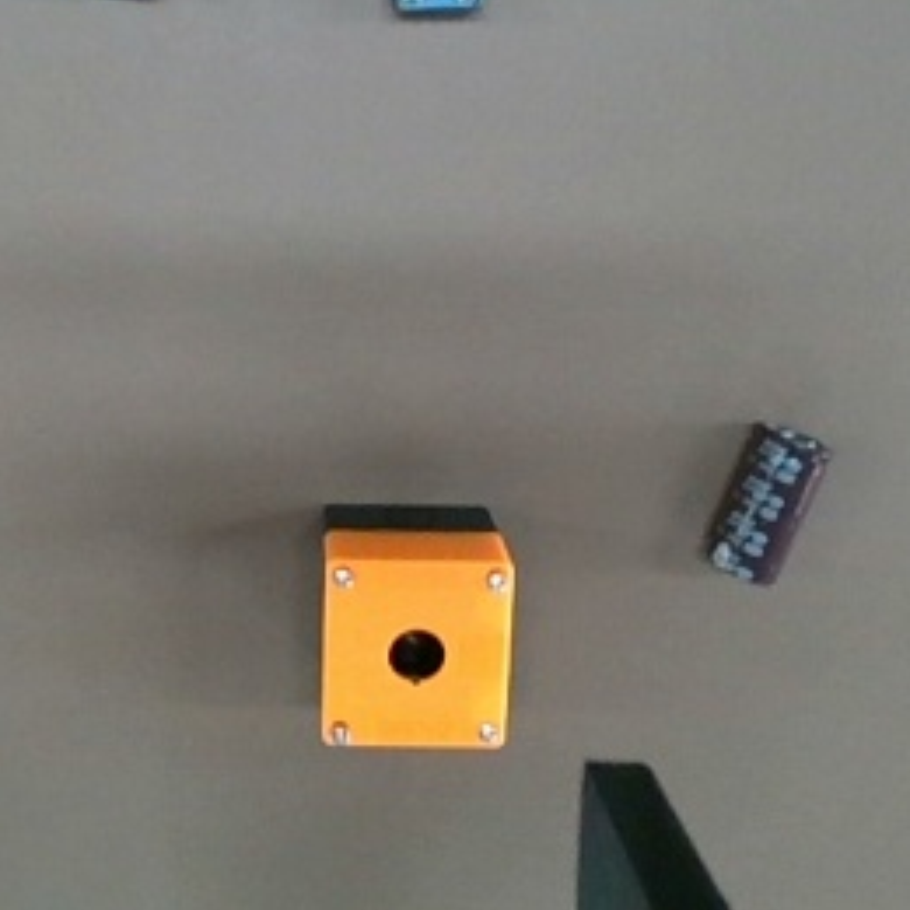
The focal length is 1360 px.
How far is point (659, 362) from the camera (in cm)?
56.4
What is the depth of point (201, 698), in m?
0.599
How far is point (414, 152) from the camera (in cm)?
54.7
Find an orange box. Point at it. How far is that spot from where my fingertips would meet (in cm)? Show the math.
Where the fingertips would meet: at (196, 795), depth: about 16.4 cm
Orange box: at (421, 579), depth: about 52.1 cm
Ahead = object depth - fingertip depth = 52.1 - 16.4 = 35.7 cm
Right of the fingertips: about 6.3 cm
Down from the fingertips: about 4.7 cm
Total distance = sqrt(ahead^2 + right^2 + down^2) = sqrt(35.7^2 + 6.3^2 + 4.7^2) = 36.6 cm
